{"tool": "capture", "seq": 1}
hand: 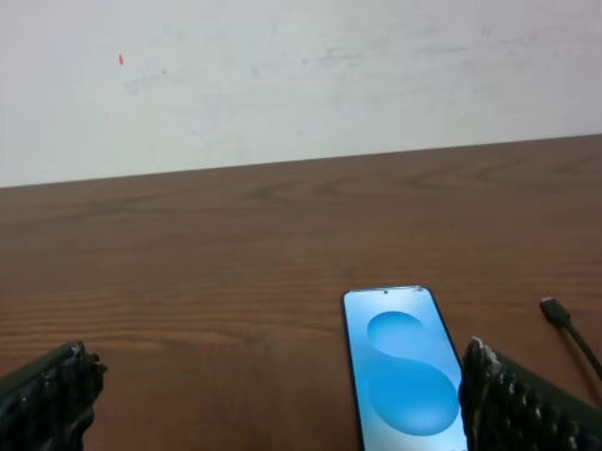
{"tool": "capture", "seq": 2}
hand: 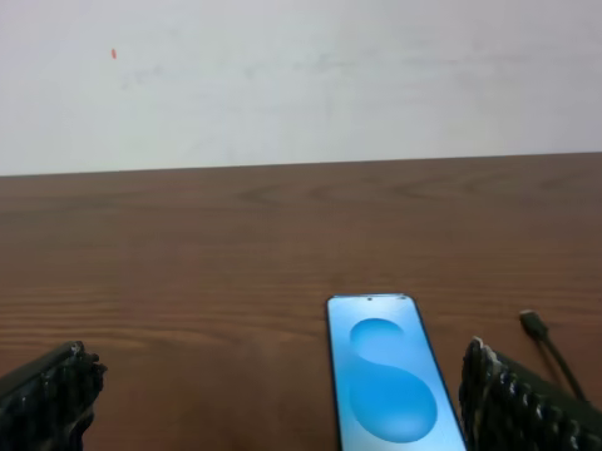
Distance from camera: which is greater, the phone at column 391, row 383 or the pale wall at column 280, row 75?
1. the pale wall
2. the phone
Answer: 1. the pale wall
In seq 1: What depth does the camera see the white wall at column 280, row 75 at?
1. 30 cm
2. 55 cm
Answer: 2. 55 cm
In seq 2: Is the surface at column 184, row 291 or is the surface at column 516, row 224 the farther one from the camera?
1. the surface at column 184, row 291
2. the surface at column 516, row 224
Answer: 2. the surface at column 516, row 224
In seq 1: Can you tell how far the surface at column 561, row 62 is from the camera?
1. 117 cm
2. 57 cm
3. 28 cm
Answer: 2. 57 cm
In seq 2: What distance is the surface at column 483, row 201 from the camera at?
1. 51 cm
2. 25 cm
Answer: 1. 51 cm
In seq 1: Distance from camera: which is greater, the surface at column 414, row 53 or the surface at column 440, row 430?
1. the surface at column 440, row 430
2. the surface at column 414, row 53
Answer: 2. the surface at column 414, row 53
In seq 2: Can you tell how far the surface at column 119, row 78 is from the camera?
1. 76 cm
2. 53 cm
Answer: 2. 53 cm
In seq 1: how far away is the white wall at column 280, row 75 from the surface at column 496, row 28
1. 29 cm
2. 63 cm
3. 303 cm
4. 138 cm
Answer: 1. 29 cm
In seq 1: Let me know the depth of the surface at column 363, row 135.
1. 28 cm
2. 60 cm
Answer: 2. 60 cm
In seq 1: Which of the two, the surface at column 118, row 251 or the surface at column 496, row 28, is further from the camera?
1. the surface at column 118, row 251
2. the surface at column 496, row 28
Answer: 2. the surface at column 496, row 28
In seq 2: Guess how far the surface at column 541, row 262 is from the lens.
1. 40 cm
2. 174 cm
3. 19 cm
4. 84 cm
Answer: 1. 40 cm
